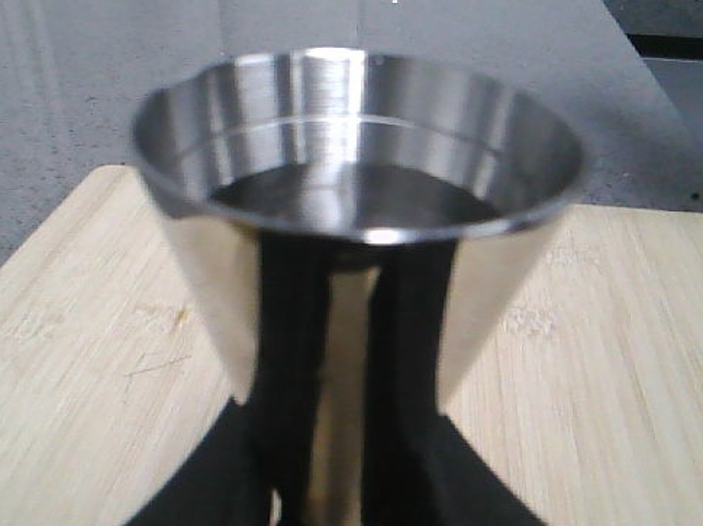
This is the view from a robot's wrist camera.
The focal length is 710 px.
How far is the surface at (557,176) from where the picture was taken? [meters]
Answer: About 0.078 m.
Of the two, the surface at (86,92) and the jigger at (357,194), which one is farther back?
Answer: The surface at (86,92).
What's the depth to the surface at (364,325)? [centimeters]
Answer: About 6.2 cm.
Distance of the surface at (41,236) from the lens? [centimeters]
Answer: About 27.6 cm.
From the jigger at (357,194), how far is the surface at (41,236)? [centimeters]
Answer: About 21.9 cm.
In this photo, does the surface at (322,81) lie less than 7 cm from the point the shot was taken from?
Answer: No.
